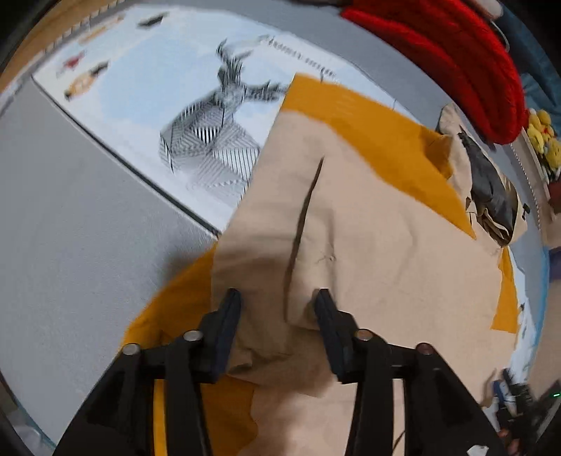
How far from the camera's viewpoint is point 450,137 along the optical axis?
0.160 m

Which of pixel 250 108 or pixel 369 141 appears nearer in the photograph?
pixel 369 141

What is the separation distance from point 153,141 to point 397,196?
0.200m

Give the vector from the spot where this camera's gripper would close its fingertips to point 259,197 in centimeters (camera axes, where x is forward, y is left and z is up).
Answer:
(0.1, 1.2, 6.0)

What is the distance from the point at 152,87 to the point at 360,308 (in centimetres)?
27.3

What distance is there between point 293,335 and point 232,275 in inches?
2.00

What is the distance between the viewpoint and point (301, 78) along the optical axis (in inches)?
6.82

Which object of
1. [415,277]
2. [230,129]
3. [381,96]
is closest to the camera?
[415,277]

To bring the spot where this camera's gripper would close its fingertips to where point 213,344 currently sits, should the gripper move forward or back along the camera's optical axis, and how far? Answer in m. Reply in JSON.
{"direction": "back", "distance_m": 0.058}

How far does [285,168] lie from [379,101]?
210mm

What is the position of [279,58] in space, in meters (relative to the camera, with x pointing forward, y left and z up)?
(0.198, 0.000, 0.224)

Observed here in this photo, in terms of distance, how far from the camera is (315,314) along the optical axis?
11.5cm

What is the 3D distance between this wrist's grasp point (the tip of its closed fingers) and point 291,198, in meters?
0.060

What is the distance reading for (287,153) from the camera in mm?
138

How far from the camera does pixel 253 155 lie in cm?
16.4

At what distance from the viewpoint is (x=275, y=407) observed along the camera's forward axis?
0.117 metres

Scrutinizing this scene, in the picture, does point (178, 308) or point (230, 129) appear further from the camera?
point (230, 129)

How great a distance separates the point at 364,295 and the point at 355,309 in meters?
0.011

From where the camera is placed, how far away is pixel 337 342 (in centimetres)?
7.6

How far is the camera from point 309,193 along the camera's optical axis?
132 millimetres

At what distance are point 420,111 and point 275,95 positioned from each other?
254mm

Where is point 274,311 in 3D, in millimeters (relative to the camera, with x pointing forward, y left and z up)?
(121, 3, -42)

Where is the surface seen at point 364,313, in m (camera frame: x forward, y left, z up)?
(0.124, -0.055, -0.048)

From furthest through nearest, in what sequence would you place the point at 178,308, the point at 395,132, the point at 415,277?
the point at 395,132, the point at 415,277, the point at 178,308

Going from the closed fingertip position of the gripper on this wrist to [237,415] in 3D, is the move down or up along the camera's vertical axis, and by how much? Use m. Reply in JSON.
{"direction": "down", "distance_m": 0.088}

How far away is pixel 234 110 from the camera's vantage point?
169 mm

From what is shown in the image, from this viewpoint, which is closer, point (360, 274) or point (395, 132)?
point (360, 274)
